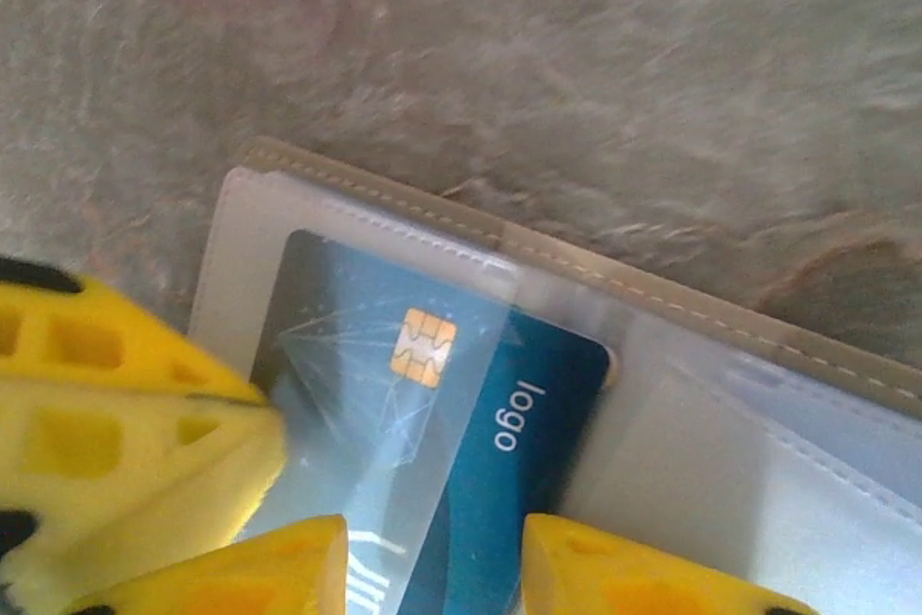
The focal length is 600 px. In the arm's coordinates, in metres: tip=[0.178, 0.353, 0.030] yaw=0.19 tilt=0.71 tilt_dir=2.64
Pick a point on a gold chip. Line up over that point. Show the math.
Gold chip: pixel (427, 346)
Spot straight below the gripper: (448, 537)
Gap right in the picture: about -0.002 m
Gap up in the picture: about 0.031 m
Picture right, in the arm's axes = (cos(yaw), sin(yaw)) = (cos(0.19), sin(0.19)) = (0.982, 0.189)
Picture up, in the arm's axes = (-sin(yaw), cos(yaw)) = (-0.189, 0.982)
Move = gap right * picture right + gap up * picture up = -0.002 * (0.982, 0.189) + 0.031 * (-0.189, 0.982) = (-0.008, 0.030) m
Target = tip + move = (0.178, 0.353) + (-0.008, 0.030) = (0.170, 0.383) m
Length of the move = sqrt((-0.008)^2 + 0.030^2) = 0.031 m
Lined up already (within 0.02 m)? 0.031 >= 0.02, so no
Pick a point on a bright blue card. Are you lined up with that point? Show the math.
Bright blue card: pixel (475, 415)
Spot straight below the gripper: (448, 537)
Gap right in the picture: about 0.005 m
Gap up in the picture: about 0.020 m
Picture right, in the arm's axes = (cos(yaw), sin(yaw)) = (cos(0.19), sin(0.19)) = (0.982, 0.189)
Picture up, in the arm's axes = (-sin(yaw), cos(yaw)) = (-0.189, 0.982)
Move = gap right * picture right + gap up * picture up = 0.005 * (0.982, 0.189) + 0.020 * (-0.189, 0.982) = (0.001, 0.021) m
Target = tip + move = (0.178, 0.353) + (0.001, 0.021) = (0.179, 0.374) m
Length of the move = sqrt(0.001^2 + 0.021^2) = 0.021 m
Lined up (within 0.02 m)? 0.021 >= 0.02, so no
